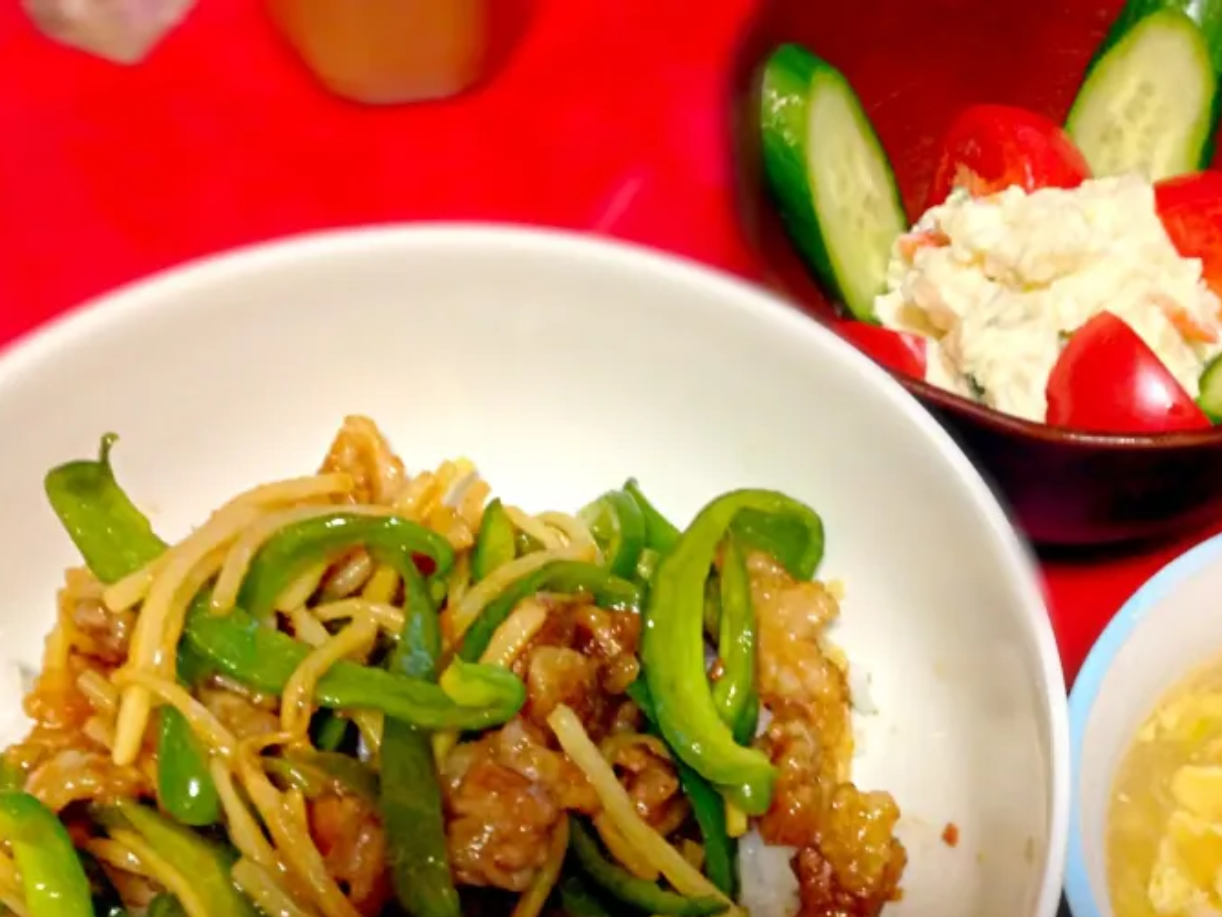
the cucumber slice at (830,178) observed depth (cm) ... 34
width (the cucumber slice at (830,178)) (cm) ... 2
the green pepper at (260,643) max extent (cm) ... 8
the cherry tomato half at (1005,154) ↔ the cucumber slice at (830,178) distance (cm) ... 5
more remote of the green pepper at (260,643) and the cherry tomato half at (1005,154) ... cherry tomato half
